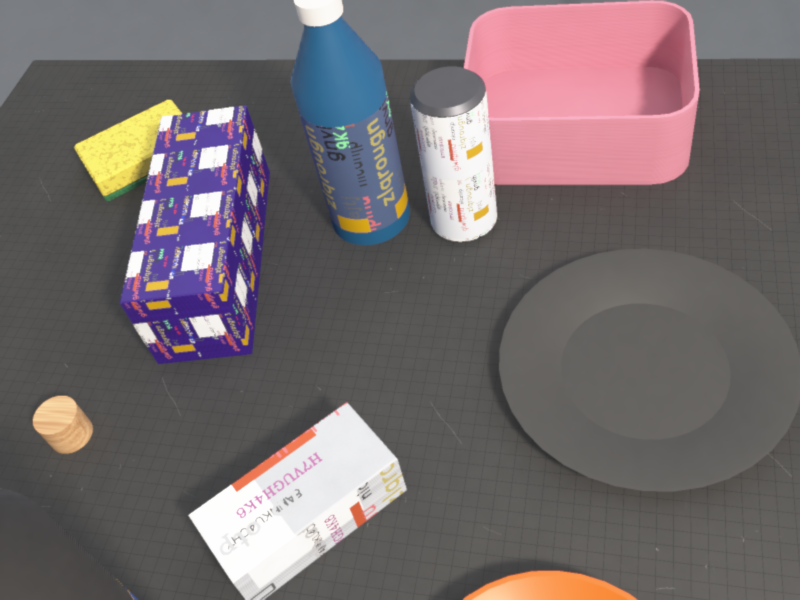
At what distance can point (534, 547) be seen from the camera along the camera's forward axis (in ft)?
1.754

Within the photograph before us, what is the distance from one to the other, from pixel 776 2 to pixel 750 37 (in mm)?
156

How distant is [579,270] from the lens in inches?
25.36

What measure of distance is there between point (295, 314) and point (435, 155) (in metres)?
0.163

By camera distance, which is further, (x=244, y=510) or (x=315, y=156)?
(x=315, y=156)

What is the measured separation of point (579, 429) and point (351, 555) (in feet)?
0.542

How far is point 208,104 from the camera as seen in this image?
857 millimetres

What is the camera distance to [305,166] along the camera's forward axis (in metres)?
0.781

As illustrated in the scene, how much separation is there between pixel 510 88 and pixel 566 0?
1.656 meters

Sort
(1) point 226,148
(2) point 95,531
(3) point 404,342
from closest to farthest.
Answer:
(2) point 95,531, (3) point 404,342, (1) point 226,148

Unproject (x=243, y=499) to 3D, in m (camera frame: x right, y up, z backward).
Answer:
(-0.095, -0.121, -0.535)

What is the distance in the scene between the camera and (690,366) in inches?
23.33

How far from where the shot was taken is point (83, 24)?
8.479 feet

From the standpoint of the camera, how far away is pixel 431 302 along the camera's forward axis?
26.15 inches

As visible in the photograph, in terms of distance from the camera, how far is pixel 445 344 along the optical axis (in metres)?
0.638

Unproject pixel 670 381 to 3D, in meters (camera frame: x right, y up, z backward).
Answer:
(0.180, -0.054, -0.588)

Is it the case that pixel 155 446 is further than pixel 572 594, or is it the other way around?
pixel 155 446

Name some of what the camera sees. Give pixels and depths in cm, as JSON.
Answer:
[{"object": "box", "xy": [199, 238], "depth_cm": 63.4}, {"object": "cylinder", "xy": [63, 424], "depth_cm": 61.0}]
